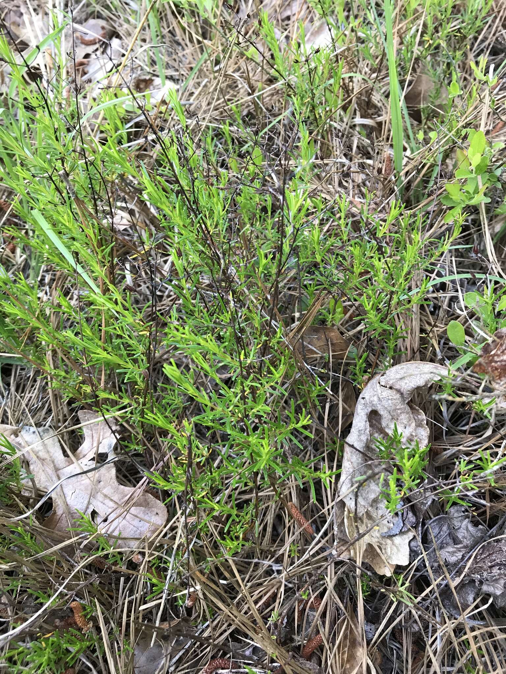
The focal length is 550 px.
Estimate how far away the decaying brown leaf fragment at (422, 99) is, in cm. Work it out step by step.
Edges: (437, 81), (414, 119)
Actual size ≈ 3.8 cm
Apparent size = √((437 - 414)² + (119 - 81)²) = 44 px
Depth = focal length × actual size / apparent size = 550 × 3.8 / 44 = 47.5 cm
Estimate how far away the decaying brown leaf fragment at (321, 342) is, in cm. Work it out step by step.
Edges: (294, 346), (349, 346)
Actual size ≈ 3.8 cm
Apparent size = 349 - 294 = 55 px
Depth = focal length × actual size / apparent size = 550 × 3.8 / 55 = 38.0 cm
